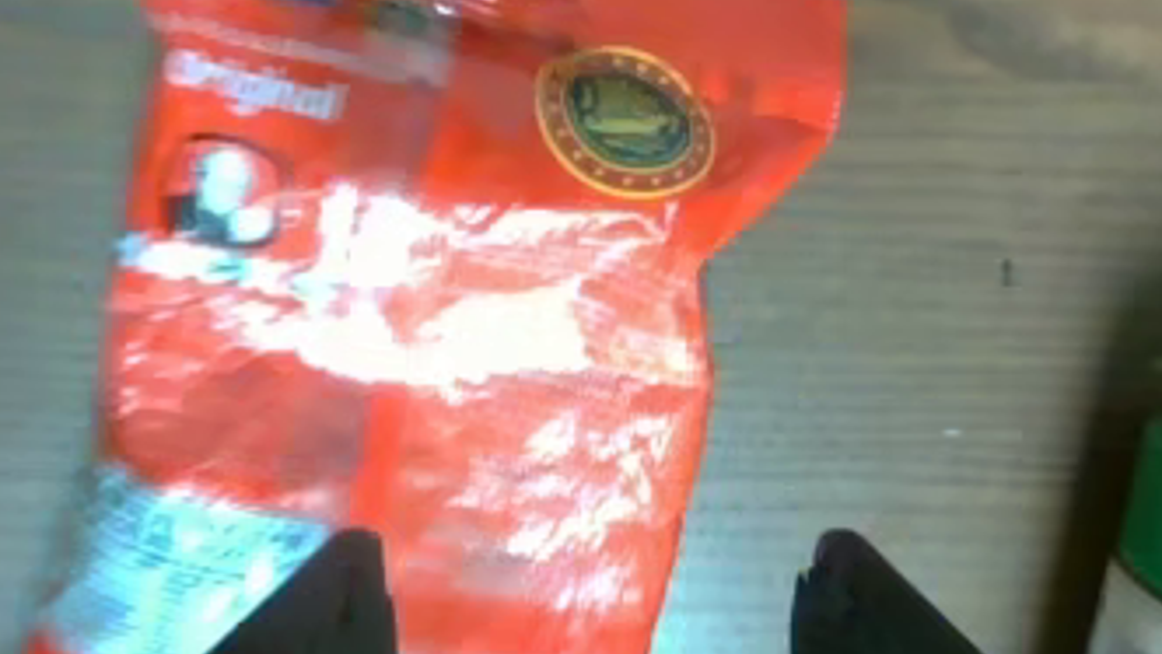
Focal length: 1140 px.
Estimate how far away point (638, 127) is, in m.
0.170
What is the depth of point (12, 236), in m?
0.190
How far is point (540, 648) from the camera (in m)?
0.178
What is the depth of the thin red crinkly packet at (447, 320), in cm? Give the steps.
Physical size: about 9.0 cm
Edges: (116, 263), (709, 365)
Size in the image = sqrt((709 - 116)^2 + (365 - 263)^2) = 602 px
Distance = focal length * physical size / size in the image = 1140 * 9.0 / 602 = 17.0 cm
